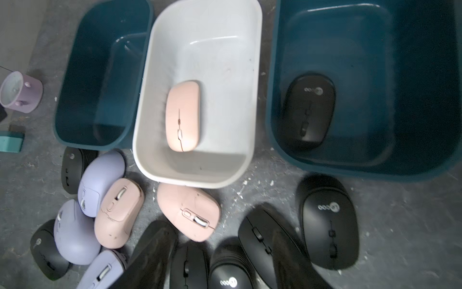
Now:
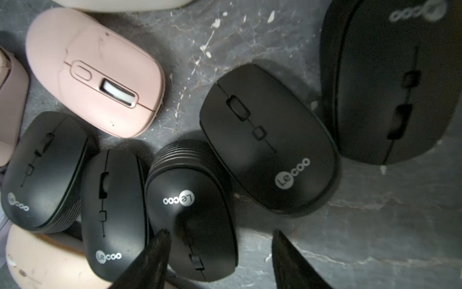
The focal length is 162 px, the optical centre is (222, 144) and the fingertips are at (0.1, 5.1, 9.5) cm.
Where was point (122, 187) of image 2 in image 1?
[196, 270]
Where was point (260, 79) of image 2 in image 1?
[268, 220]
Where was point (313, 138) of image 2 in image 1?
[296, 256]
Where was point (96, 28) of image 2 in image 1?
[193, 192]
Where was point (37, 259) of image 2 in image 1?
out of view
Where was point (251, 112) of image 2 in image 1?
[264, 238]
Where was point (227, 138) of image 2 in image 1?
[253, 250]
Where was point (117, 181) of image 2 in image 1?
[193, 266]
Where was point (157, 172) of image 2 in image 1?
[217, 265]
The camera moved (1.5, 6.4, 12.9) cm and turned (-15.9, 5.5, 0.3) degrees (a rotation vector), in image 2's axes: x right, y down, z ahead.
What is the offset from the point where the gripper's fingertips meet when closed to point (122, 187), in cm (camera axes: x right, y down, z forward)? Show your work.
Same point in image 1: (196, 270)
Lens distortion: small
With the camera's turn undone = (196, 270) rotated by (15.9, -5.5, -0.3) degrees = (185, 211)
Parallax in x = 185 − 122 = 63 px
Pixels from centre = 185 − 222 = -37 px
Depth = (focal length × move right − pixels from centre × move ahead) ÷ parallax = (162 × 1.5 − (-37) × 12.9) ÷ 63 = (243 − (-477.3)) ÷ 63 = 720.3 ÷ 63 = 11.4 cm
Right of the camera ≈ -7.0 cm
Down from the camera ≈ 2.8 cm
Offset = (right, down, depth) − fingertips = (-7.0, 2.8, 11.4) − (0.1, 5.1, 9.5) = (-7.1, -2.3, 1.9) cm
Between the fingers? no
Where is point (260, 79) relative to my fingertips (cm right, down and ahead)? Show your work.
Same point in image 1: (268, 220)
Lens distortion: small, but non-square pixels can throw off triangulation
Estimated depth ≈ 9.6 cm
Right of the camera ≈ 2.3 cm
Down from the camera ≈ -3.6 cm
Offset = (right, down, depth) − fingertips = (2.3, -3.6, 9.6) − (0.1, 5.1, 9.5) = (2.2, -8.7, 0.1) cm
Between the fingers? no
